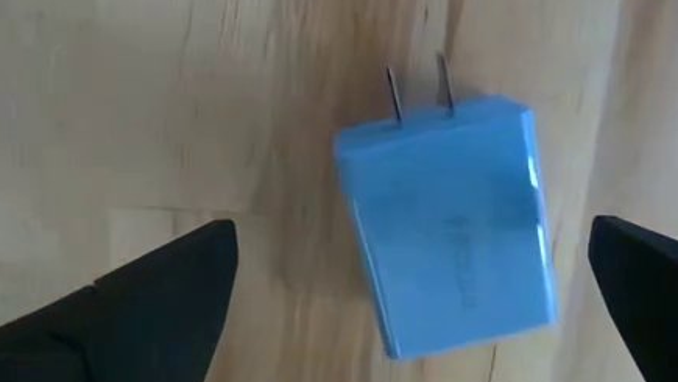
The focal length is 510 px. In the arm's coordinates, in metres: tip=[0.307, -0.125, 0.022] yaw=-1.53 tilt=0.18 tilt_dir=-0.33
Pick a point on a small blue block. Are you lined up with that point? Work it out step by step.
Small blue block: at (440, 175)
Where the gripper would land: (423, 228)
Gap right in the picture ~ 0.004 m
Gap up in the picture ~ 0.013 m
Picture right, in the arm's axes = (cos(yaw), sin(yaw)) = (cos(-1.53), sin(-1.53)) = (0.041, -0.999)
Picture up, in the arm's axes = (-sin(yaw), cos(yaw)) = (0.999, 0.041)
Move = gap right * picture right + gap up * picture up = 0.004 * (0.041, -0.999) + 0.013 * (0.999, 0.041) = (0.013, -0.003) m
Goal = tip + move = (0.307, -0.125) + (0.013, -0.003) = (0.320, -0.128) m
Distance to move = sqrt(0.013**2 + (-0.003)**2) = 0.013 m
Lined up (within 0.02 m)? 0.013 < 0.02, so yes
